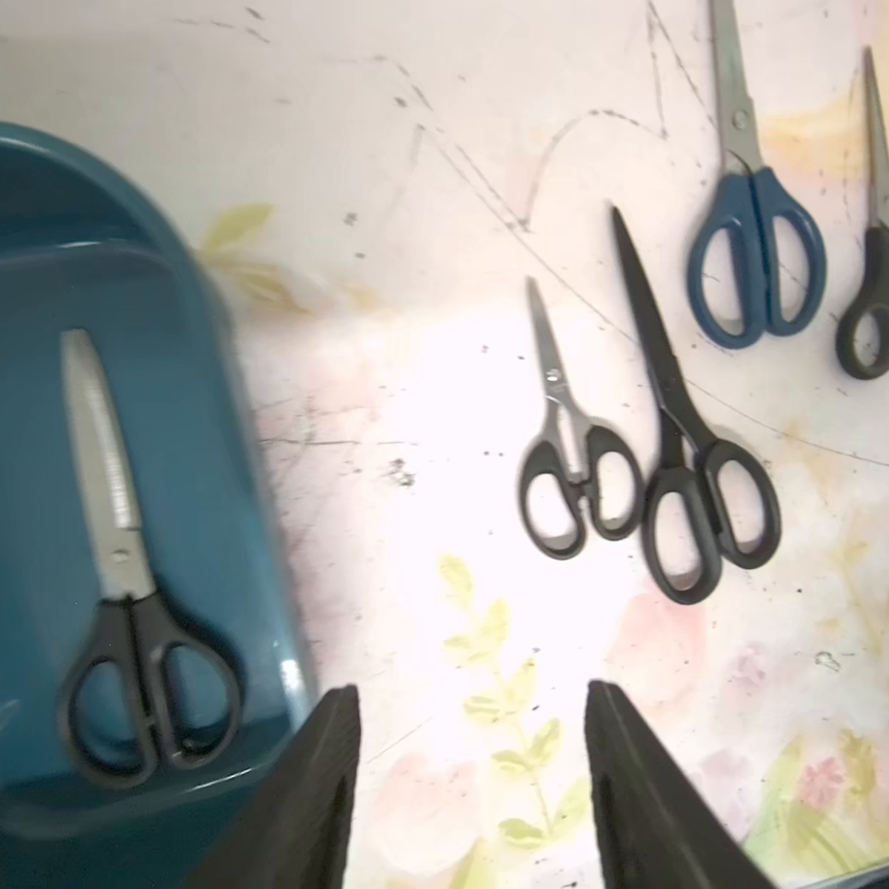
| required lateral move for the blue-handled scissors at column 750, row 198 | right |
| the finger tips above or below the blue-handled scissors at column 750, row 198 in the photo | below |
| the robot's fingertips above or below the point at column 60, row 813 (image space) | above |
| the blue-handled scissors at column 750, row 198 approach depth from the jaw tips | 0.171 meters |
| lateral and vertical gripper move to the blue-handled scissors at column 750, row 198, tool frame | right by 0.119 meters and up by 0.076 meters |
